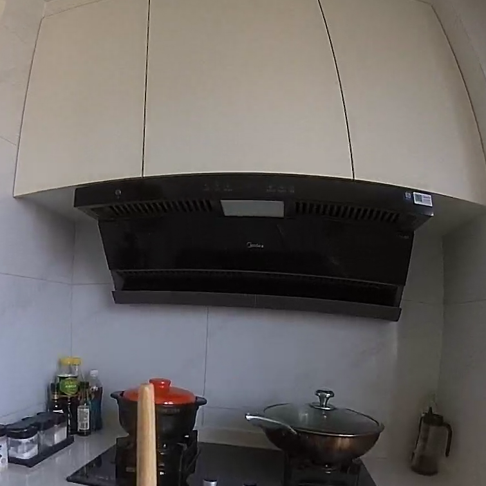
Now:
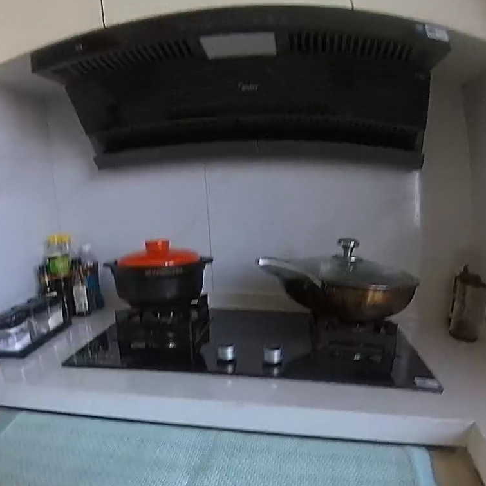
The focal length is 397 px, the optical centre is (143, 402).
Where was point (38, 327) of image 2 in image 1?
[44, 440]
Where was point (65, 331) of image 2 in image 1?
[67, 447]
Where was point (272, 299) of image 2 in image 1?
[254, 437]
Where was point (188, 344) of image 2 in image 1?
[177, 474]
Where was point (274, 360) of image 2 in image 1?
out of view
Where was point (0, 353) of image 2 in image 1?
[11, 459]
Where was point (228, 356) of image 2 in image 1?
out of view
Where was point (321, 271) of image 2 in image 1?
[298, 420]
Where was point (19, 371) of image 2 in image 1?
[24, 477]
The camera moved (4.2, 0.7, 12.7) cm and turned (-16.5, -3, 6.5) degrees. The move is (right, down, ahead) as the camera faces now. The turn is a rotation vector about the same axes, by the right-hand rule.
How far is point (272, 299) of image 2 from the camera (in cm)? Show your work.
Match in image 1: (254, 437)
Lens distortion: too large to triangulate
Depth by eye ≈ 105.5 cm
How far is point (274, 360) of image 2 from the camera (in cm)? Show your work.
Match in image 1: out of view, so can't triangulate
Depth by eye ≈ 69.6 cm
